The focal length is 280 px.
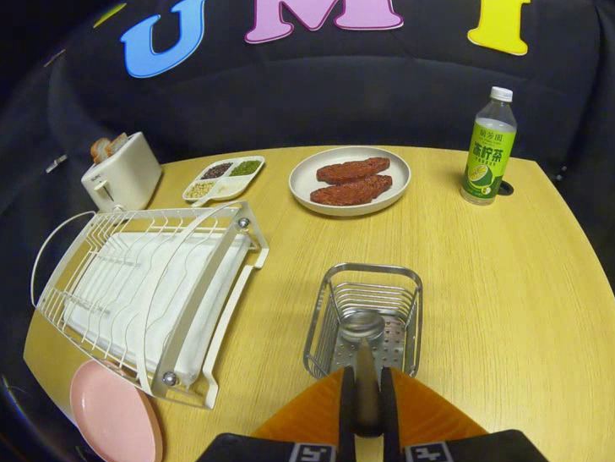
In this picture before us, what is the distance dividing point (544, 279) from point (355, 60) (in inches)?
24.10

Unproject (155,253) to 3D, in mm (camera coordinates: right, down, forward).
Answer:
(-252, 33, 405)

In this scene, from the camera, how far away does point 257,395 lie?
23.3 cm

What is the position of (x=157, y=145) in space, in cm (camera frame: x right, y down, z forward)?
(-48.7, -31.2, 74.3)

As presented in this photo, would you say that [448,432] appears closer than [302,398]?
Yes

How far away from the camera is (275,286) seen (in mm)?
335

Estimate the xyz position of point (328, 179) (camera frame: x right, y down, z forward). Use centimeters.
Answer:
(3.3, -10.1, 47.1)

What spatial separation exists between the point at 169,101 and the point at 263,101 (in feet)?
0.953

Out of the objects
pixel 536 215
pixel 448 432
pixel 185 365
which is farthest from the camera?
pixel 536 215

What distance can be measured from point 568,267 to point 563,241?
2.45 inches

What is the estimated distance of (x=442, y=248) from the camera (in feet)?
1.091

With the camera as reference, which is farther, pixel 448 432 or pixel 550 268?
pixel 550 268

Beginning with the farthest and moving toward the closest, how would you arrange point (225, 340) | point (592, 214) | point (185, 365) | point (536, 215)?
point (592, 214), point (536, 215), point (225, 340), point (185, 365)

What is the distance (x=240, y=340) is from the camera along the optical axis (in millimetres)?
287

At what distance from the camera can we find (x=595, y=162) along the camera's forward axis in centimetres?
43.0

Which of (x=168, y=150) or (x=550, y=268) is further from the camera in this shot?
(x=168, y=150)

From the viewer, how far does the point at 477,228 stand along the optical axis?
34.8 cm

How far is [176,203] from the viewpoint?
54.6 centimetres

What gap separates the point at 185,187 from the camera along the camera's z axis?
0.593m

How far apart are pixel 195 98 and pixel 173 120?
0.352ft

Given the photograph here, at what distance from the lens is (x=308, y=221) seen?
41.8cm

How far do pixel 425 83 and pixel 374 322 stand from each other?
1.972ft

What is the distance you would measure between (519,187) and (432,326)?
1.219 ft
